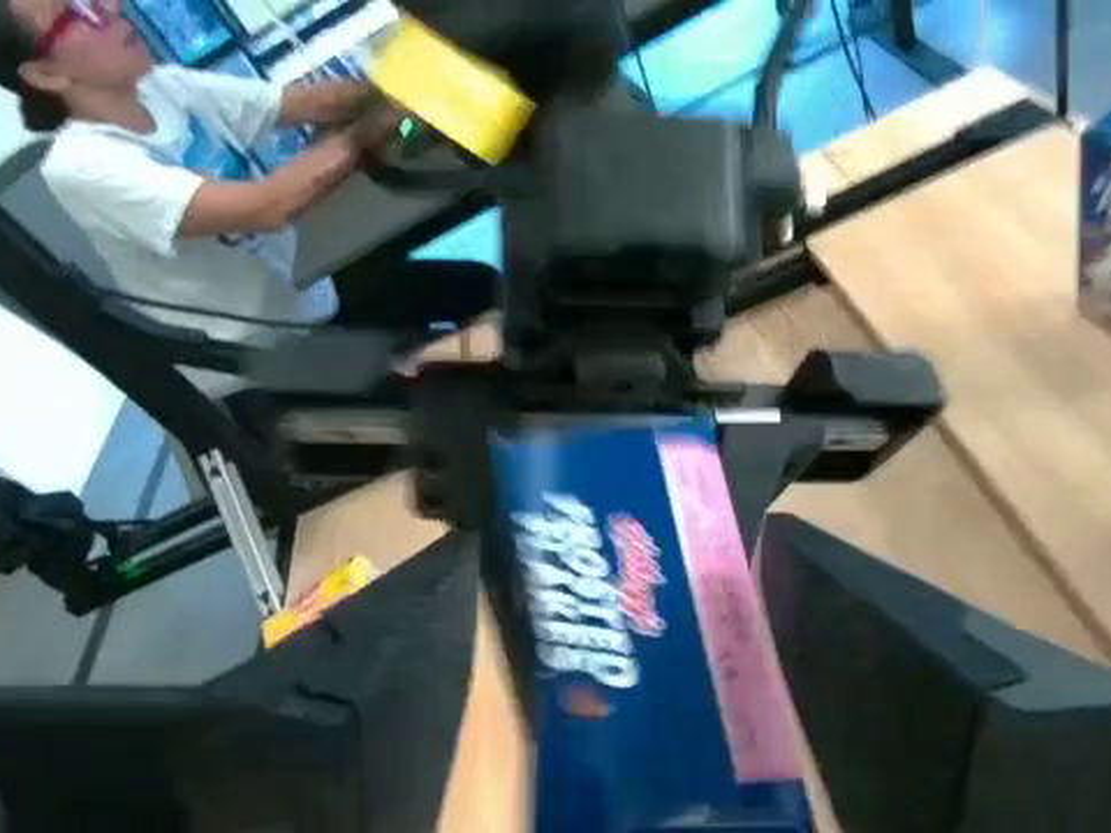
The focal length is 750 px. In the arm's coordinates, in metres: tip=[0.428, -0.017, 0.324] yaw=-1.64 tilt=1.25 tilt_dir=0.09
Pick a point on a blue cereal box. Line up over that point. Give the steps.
Blue cereal box: pixel (670, 750)
Where the gripper would land: (622, 545)
Offset right in the picture ≈ 0.000 m
Offset up in the picture ≈ -0.025 m
Picture right, in the arm's axes = (cos(yaw), sin(yaw)) = (cos(-1.64), sin(-1.64)) = (-0.069, -0.998)
Picture up, in the arm's axes = (-sin(yaw), cos(yaw)) = (0.998, -0.069)
Move = offset right × picture right + offset up × picture up = 0.000 × (-0.069, -0.998) + (-0.025) × (0.998, -0.069) = (-0.025, 0.002) m
New position = tip + move = (0.428, -0.017) + (-0.025, 0.002) = (0.403, -0.015) m
Distance to move = √((-0.025)² + 0.002²) = 0.025 m
Lined up to begin with (within 0.02 m)? 0.025 ≥ 0.02, so no
